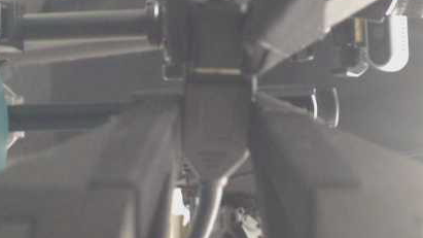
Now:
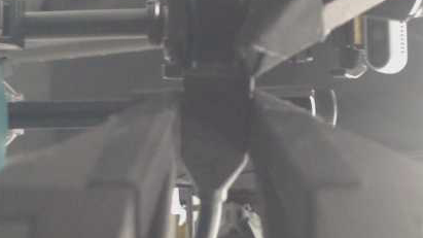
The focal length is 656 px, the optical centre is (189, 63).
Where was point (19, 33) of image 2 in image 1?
[18, 35]
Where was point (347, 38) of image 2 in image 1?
[347, 36]
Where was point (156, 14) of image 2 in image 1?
[156, 15]
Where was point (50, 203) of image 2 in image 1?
on the gripper
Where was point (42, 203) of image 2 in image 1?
on the gripper
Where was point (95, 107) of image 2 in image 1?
[94, 108]
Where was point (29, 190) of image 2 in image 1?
on the gripper
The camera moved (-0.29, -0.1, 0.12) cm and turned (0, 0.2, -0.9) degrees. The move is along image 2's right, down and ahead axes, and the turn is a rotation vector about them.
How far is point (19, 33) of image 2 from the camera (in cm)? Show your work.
Match in image 1: (18, 35)
Lens distortion: small
With the camera's turn undone = (18, 35) rotated by (0, -0.2, 0.9) degrees = (16, 32)
Parallax in x = 16 - 19 = -3 px, too small to triangulate
Estimated depth ≈ 56.0 cm
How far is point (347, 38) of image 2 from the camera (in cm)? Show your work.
Match in image 1: (347, 36)
Lens distortion: small
With the camera's turn undone = (347, 36) rotated by (0, -0.2, 0.9) degrees = (345, 38)
Parallax in x = 345 - 347 = -2 px, too small to triangulate
Estimated depth ≈ 52.6 cm
